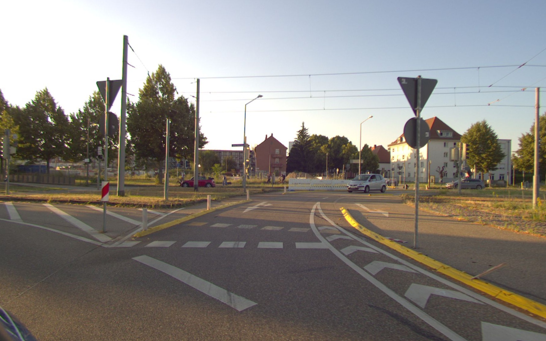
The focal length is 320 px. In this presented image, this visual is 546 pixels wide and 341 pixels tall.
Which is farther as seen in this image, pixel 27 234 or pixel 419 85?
pixel 27 234

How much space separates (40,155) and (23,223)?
153 feet

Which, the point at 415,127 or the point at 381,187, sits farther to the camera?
the point at 381,187

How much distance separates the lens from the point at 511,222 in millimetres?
8552

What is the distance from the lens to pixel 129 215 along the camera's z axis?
35.7 ft

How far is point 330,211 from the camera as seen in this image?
1223cm

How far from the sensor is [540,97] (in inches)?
423

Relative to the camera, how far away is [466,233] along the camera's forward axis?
25.0ft

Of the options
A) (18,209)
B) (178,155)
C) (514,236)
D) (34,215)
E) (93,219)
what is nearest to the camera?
(514,236)

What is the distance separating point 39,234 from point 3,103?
57031 mm

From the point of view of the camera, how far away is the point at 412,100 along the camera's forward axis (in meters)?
6.15

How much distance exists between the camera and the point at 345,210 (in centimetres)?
1181

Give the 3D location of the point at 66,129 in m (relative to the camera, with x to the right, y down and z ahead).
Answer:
(-30.38, -5.85, 45.79)

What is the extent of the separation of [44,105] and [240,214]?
166ft

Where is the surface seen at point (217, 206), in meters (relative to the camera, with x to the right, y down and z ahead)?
(-2.43, 1.54, 13.93)

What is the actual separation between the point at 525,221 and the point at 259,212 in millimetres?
7819

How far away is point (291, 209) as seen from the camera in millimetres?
12915

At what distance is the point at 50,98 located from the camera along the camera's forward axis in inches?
1856

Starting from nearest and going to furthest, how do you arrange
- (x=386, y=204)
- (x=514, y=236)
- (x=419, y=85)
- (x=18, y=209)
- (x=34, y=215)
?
(x=419, y=85)
(x=514, y=236)
(x=34, y=215)
(x=18, y=209)
(x=386, y=204)

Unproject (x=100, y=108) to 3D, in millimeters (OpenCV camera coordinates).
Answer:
(-23862, -8360, 43220)

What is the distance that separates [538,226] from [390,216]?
377 cm

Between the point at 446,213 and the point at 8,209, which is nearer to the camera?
the point at 446,213

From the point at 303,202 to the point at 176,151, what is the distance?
88.1 feet
